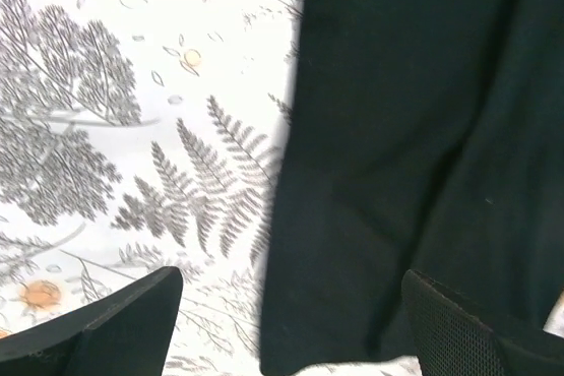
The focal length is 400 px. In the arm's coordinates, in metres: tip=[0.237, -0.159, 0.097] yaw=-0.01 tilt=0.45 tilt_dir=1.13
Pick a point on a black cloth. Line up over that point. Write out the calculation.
Black cloth: pixel (456, 147)
Going straight down, the gripper lands at: (260, 192)
Gap right in the picture ~ 0.112 m
Gap up in the picture ~ 0.023 m
Picture right, in the arm's axes = (cos(yaw), sin(yaw)) = (cos(-0.01), sin(-0.01)) = (1.000, -0.010)
Picture up, in the arm's axes = (-sin(yaw), cos(yaw)) = (0.010, 1.000)
Move = gap right * picture right + gap up * picture up = 0.112 * (1.000, -0.010) + 0.023 * (0.010, 1.000) = (0.112, 0.022) m
Target = tip + move = (0.237, -0.159) + (0.112, 0.022) = (0.349, -0.137) m
Distance to move = sqrt(0.112**2 + 0.022**2) = 0.114 m
Lined up before the move (within 0.02 m)? 0.114 >= 0.02, so no
